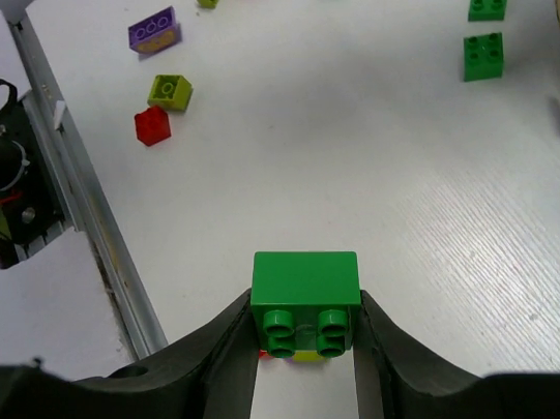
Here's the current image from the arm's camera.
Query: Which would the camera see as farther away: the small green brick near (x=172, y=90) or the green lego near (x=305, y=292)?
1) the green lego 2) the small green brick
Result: 2)
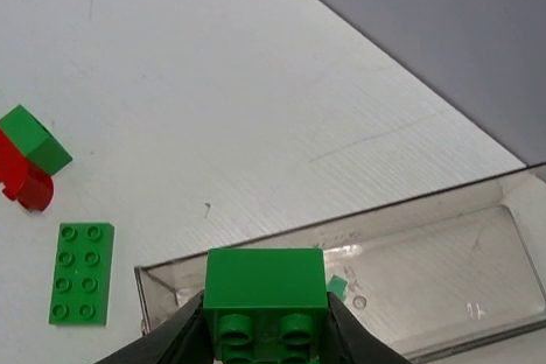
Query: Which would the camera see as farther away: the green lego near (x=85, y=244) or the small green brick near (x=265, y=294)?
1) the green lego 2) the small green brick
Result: 1)
